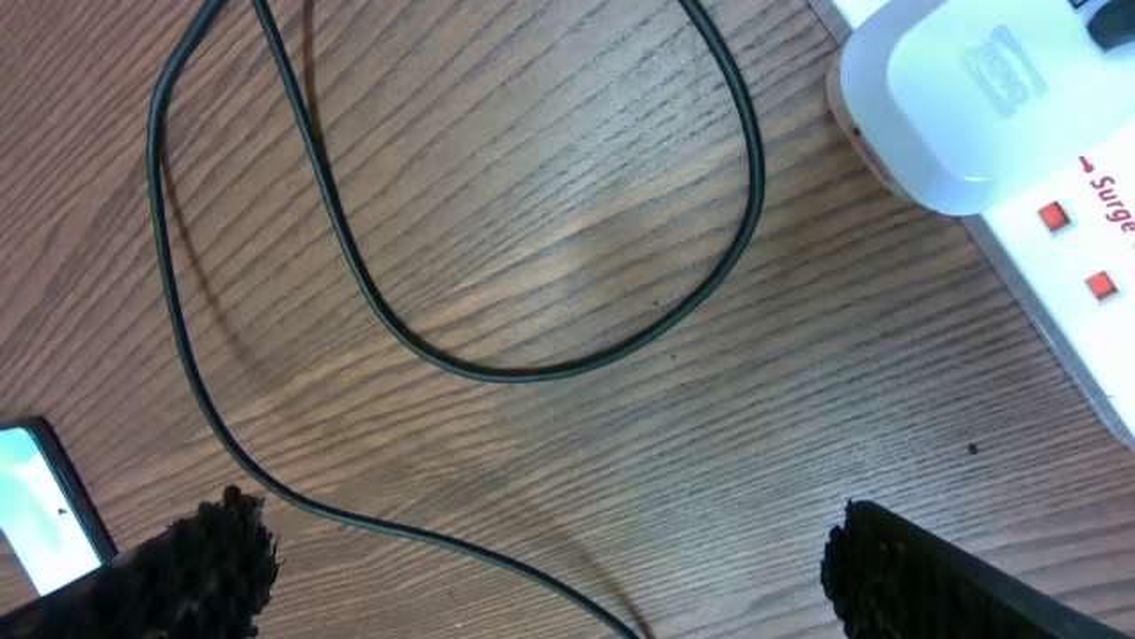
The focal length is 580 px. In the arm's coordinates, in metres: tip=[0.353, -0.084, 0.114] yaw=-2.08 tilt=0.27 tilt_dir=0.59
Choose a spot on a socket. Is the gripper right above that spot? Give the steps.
Socket: pixel (1073, 293)
Spot straight below the gripper: (646, 315)
Offset right in the image: about 0.114 m
Offset up in the image: about 0.024 m
Image right, in the arm's axes = (cos(yaw), sin(yaw)) = (cos(-2.08), sin(-2.08)) = (-0.487, -0.873)
Image up, in the arm's axes = (-sin(yaw), cos(yaw)) = (0.873, -0.487)
Move = offset right * image right + offset up * image up = 0.114 * (-0.487, -0.873) + 0.024 * (0.873, -0.487) = (-0.035, -0.111) m
Target = tip + move = (0.353, -0.084) + (-0.035, -0.111) = (0.318, -0.195) m
Distance to move = sqrt((-0.035)^2 + (-0.111)^2) = 0.116 m
Lined up (within 0.02 m)? 0.116 >= 0.02, so no
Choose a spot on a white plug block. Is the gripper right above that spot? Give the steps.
White plug block: pixel (949, 96)
Spot straight below the gripper: (646, 315)
Offset right in the image: about 0.065 m
Offset up in the image: about 0.070 m
Image right, in the arm's axes = (cos(yaw), sin(yaw)) = (cos(-2.08), sin(-2.08)) = (-0.487, -0.873)
Image up, in the arm's axes = (-sin(yaw), cos(yaw)) = (0.873, -0.487)
Move = offset right * image right + offset up * image up = 0.065 * (-0.487, -0.873) + 0.070 * (0.873, -0.487) = (0.029, -0.091) m
Target = tip + move = (0.353, -0.084) + (0.029, -0.091) = (0.382, -0.175) m
Distance to move = sqrt(0.029^2 + (-0.091)^2) = 0.096 m
Lined up (within 0.02 m)? 0.096 >= 0.02, so no
